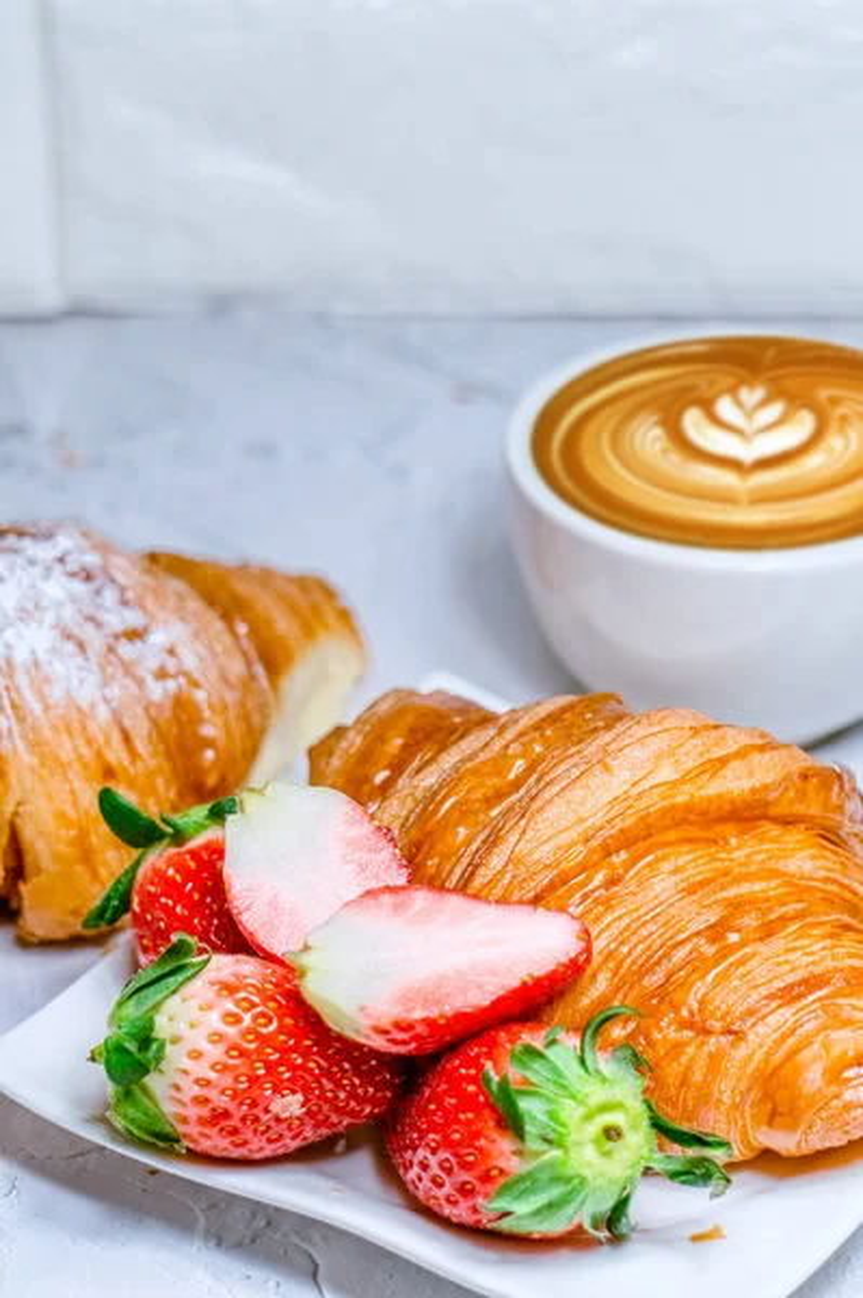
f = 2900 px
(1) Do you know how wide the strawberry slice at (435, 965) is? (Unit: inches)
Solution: 1.0
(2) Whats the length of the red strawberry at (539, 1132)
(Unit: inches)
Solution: 2.0
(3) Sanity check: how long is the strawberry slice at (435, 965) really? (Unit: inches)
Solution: 1.8
